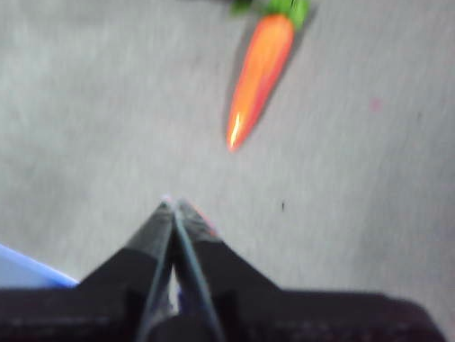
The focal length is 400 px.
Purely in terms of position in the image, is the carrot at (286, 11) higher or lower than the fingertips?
Higher.
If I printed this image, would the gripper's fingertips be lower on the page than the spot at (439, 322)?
No.
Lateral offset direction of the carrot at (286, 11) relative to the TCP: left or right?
Right.
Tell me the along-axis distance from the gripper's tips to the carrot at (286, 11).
Approximately 12.4 in.
